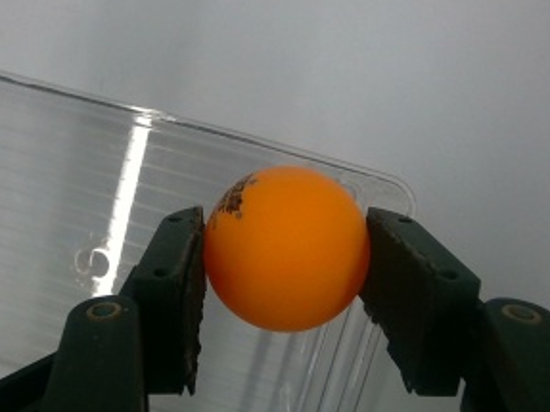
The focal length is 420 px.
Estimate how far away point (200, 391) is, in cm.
22.9
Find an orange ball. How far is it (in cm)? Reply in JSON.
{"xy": [286, 248], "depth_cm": 7.8}
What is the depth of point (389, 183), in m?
0.207
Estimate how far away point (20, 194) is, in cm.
22.4
